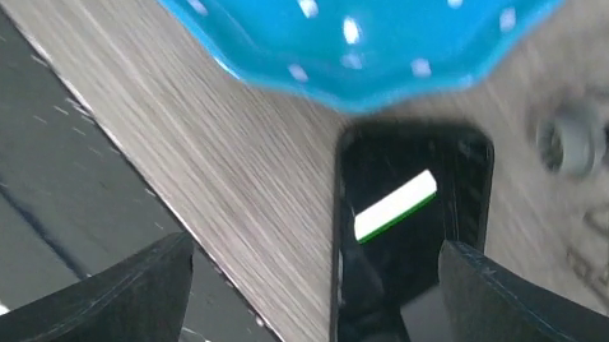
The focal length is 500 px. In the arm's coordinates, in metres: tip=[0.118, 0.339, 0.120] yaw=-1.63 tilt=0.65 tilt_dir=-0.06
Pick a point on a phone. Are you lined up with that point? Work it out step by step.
Phone: at (413, 181)
Spot straight below the gripper: (317, 180)
Gap right in the image ≈ 0.047 m
Gap up in the image ≈ 0.001 m
Image right, in the arm's axes = (cos(yaw), sin(yaw)) = (cos(-1.63), sin(-1.63)) = (-0.059, -0.998)
Image up, in the arm's axes = (-sin(yaw), cos(yaw)) = (0.998, -0.059)
Move = gap right * image right + gap up * image up = 0.047 * (-0.059, -0.998) + 0.001 * (0.998, -0.059) = (-0.002, -0.047) m
New position = tip + move = (0.118, 0.339) + (-0.002, -0.047) = (0.116, 0.292) m
Length of the move = sqrt((-0.002)^2 + (-0.047)^2) = 0.047 m
Lined up (within 0.02 m)? 0.047 >= 0.02, so no
